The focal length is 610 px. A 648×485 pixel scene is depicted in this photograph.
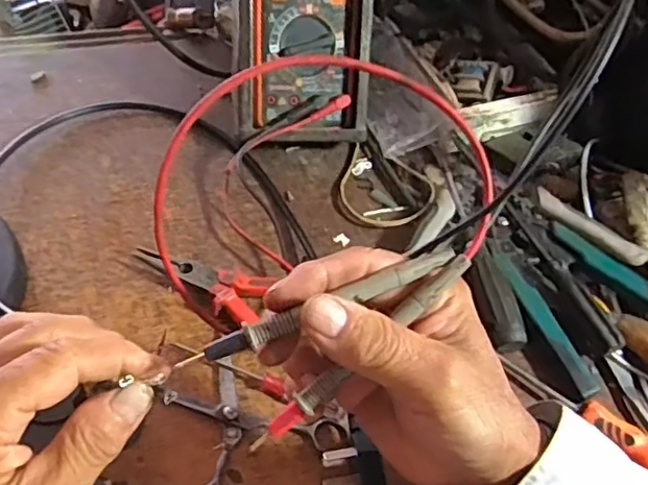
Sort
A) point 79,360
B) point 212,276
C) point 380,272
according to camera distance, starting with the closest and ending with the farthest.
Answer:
point 79,360
point 380,272
point 212,276

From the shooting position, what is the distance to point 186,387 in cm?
38.2

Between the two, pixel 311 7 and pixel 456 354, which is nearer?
pixel 456 354

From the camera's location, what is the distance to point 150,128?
53.6cm

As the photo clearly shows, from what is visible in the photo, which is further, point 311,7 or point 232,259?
point 311,7

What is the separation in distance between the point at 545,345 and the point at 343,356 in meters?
0.247

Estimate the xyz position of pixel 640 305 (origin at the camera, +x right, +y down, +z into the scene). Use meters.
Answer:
(0.231, 0.049, 0.467)

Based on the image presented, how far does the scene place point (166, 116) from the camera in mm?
547

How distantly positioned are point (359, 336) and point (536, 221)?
0.307 metres

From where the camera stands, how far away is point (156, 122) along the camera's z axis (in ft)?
1.773

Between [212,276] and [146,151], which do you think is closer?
[212,276]

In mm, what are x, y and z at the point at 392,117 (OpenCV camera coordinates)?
(59, -108, 570)

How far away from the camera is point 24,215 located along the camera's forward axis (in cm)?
44.7

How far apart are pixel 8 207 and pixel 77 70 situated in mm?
179

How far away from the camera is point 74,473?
21.9 centimetres

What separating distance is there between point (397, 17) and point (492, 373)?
0.445m

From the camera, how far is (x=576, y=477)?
264mm

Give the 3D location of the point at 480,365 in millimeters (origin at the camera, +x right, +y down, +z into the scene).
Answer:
(65, 53, 260)

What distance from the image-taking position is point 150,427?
35.9 centimetres

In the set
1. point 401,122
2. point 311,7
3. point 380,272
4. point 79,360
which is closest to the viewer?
point 79,360

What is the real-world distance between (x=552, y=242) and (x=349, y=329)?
11.92 inches

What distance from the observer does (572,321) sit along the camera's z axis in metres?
0.458

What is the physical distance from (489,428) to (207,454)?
179 millimetres
